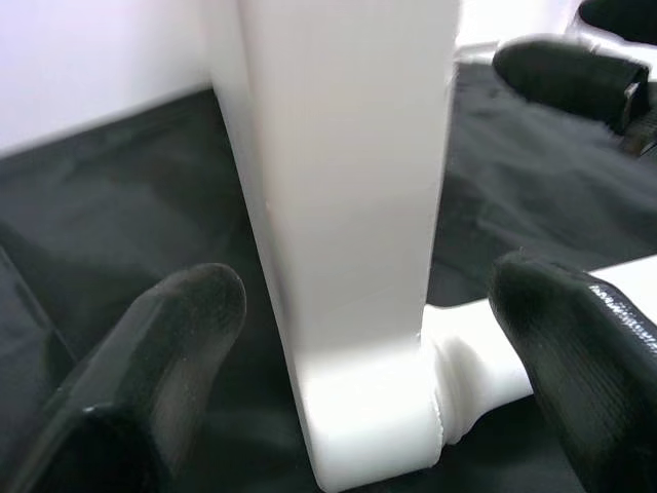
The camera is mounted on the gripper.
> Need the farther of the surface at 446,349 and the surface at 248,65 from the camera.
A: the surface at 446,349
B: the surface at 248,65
A: the surface at 446,349
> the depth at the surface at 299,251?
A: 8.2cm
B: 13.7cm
A: 8.2cm
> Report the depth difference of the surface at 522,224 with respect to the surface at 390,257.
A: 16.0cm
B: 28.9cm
A: 16.0cm
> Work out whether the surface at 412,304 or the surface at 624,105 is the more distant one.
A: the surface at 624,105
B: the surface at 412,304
A: the surface at 624,105
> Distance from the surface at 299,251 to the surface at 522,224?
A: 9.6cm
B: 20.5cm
B: 20.5cm
